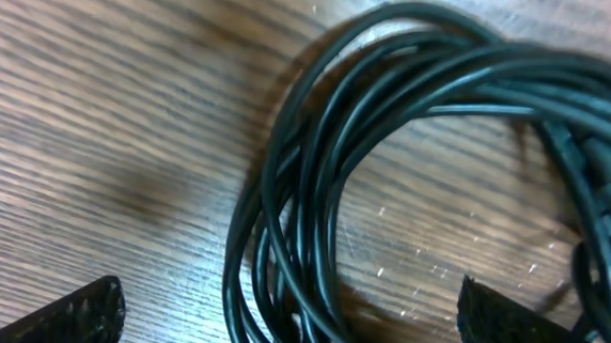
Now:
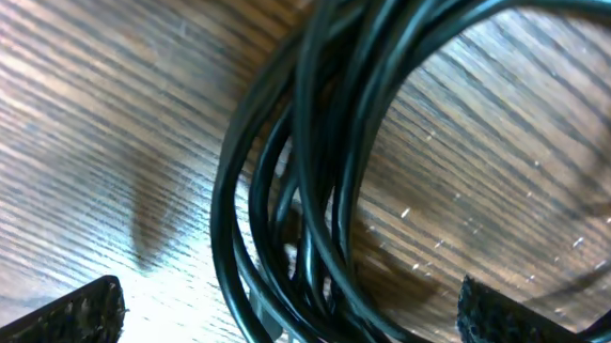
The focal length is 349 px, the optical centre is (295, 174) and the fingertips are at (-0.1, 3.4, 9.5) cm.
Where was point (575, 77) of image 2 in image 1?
[476, 148]
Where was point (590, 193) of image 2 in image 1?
[525, 229]
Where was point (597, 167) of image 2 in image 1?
[522, 208]
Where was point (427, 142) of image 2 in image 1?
[381, 216]
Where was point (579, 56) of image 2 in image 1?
[473, 134]
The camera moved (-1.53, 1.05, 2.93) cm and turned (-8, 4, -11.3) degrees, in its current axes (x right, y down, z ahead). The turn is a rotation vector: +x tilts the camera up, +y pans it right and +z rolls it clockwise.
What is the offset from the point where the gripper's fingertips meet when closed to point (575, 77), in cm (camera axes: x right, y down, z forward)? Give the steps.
Same point in image 1: (476, 148)
Lens distortion: small
Corrected for the turn = (476, 148) rotated by (8, -4, 11.3) degrees = (455, 133)
Parallax in x = 455 - 575 = -120 px
Pixels from centre = 455 - 295 = 160 px
Depth = (focal length · move right - pixels from centre · move ahead) / parallax = (349 · (-1.53) - 160 · 2.93) / (-120) = (-533.97 - 468.8) / (-120) = -1002.77 / (-120) = 8.4 cm
Right of the camera = (x - centre x) · depth / focal length = (575 - 295) · 8.4 / 349 = 6.7 cm
Down from the camera = (y - centre y) · depth / focal length = (77 - 174) · 8.4 / 349 = -2.3 cm
Offset = (right, down, depth) - fingertips = (6.7, -2.3, 8.4) - (-0.1, 3.4, 9.5) = (6.8, -5.7, -1.1) cm
Between the fingers? no
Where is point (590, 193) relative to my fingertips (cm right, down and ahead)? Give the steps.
Same point in image 1: (525, 229)
Lens distortion: small
Corrected for the turn = (525, 229) rotated by (8, -4, 11.3) degrees = (478, 218)
Parallax in x = 478 - 590 = -112 px
Pixels from centre = 478 - 295 = 183 px
Depth = (focal length · move right - pixels from centre · move ahead) / parallax = (349 · (-1.53) - 183 · 2.93) / (-112) = (-533.97 - 536.19) / (-112) = -1070.16 / (-112) = 9.6 cm
Right of the camera = (x - centre x) · depth / focal length = (590 - 295) · 9.6 / 349 = 8.1 cm
Down from the camera = (y - centre y) · depth / focal length = (193 - 174) · 9.6 / 349 = 0.5 cm
Offset = (right, down, depth) - fingertips = (8.1, 0.5, 9.6) - (-0.1, 3.4, 9.5) = (8.2, -2.9, 0.1) cm
Between the fingers? no
